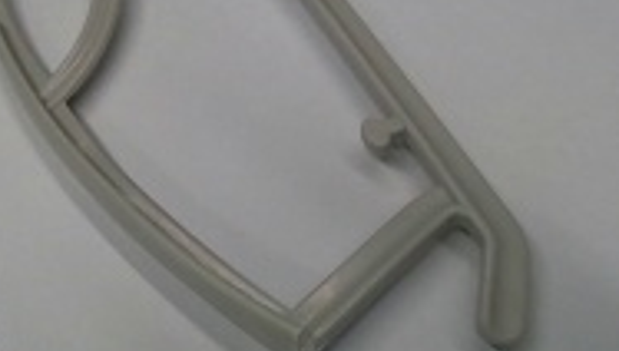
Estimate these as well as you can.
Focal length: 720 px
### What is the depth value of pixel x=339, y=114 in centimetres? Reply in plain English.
Judging by eye, pixel x=339, y=114 is 19.7 cm from the camera.

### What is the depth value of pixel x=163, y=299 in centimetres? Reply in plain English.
Judging by eye, pixel x=163, y=299 is 16.7 cm from the camera.

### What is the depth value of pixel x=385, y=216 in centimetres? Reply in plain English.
Judging by eye, pixel x=385, y=216 is 17.7 cm from the camera.

